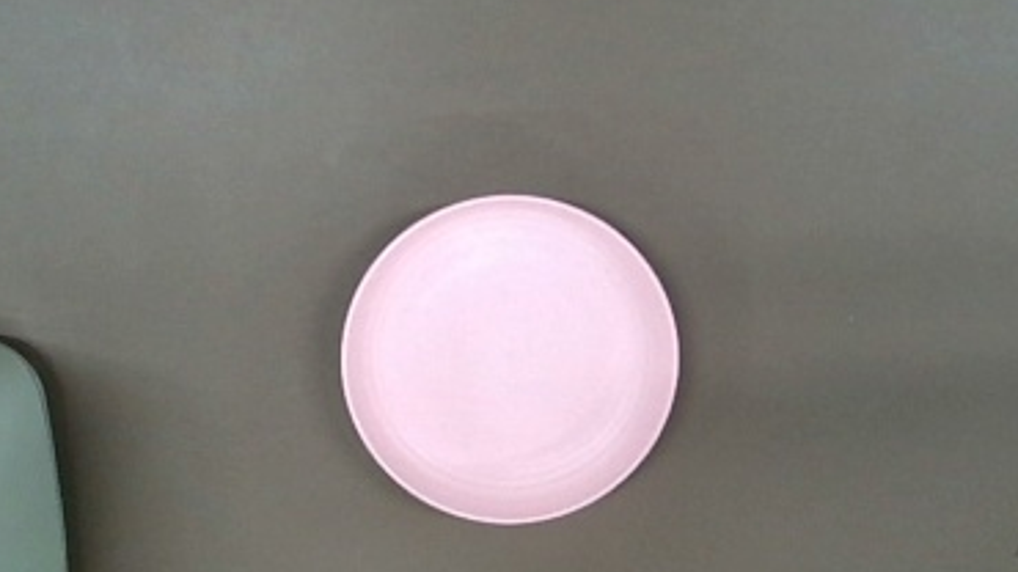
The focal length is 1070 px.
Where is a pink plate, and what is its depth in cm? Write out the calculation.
Location: (510, 361)
Opposite edges: (342, 360), (680, 360)
Size in the image = 680 - 342 = 338 px
Actual size: about 20.1 cm
Depth = focal length * actual size / size in the image = 1070 * 20.1 / 338 = 63.6 cm
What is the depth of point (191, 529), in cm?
66.5
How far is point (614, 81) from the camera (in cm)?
62.8
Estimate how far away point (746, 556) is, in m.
0.668
